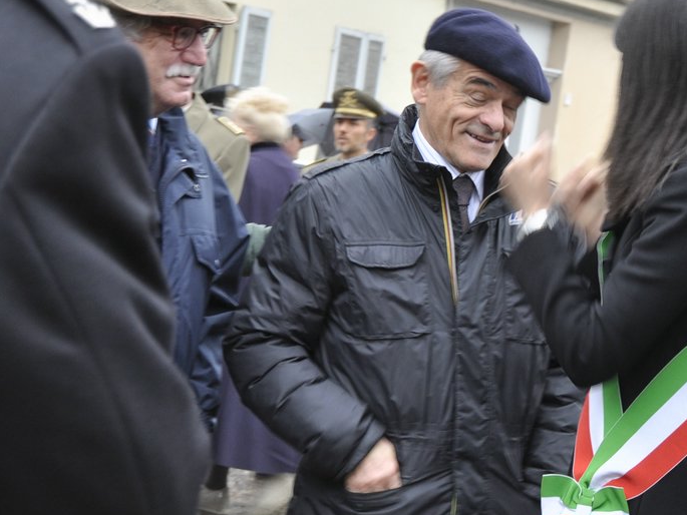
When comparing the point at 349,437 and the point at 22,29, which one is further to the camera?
the point at 349,437

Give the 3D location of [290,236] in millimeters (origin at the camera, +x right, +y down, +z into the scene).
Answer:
(-116, -45, 3347)

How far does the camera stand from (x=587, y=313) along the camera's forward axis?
270 cm

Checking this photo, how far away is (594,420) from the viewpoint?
2802 millimetres

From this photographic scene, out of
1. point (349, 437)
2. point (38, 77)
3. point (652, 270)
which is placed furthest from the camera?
point (349, 437)

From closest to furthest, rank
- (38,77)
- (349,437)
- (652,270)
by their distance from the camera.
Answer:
(38,77)
(652,270)
(349,437)

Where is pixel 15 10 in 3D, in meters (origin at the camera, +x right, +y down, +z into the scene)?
(-0.31, -0.24, 1.48)

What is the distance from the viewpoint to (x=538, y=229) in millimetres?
2803

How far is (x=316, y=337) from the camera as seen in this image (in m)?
3.35

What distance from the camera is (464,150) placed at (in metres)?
3.33

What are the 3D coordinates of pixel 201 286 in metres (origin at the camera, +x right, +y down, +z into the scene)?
(-0.35, 0.07, 3.74)

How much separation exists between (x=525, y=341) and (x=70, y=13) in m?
1.96

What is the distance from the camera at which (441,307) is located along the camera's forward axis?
324 centimetres

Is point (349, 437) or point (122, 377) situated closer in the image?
point (122, 377)

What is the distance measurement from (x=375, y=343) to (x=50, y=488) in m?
1.76

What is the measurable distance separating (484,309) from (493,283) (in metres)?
0.07

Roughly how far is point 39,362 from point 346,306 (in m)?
1.84

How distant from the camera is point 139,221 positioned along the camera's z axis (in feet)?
5.02

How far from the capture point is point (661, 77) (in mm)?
2815

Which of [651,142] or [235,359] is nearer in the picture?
[651,142]

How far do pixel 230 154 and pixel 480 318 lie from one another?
428cm

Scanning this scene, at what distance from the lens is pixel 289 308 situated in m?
3.30

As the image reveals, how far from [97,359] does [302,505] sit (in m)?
1.84
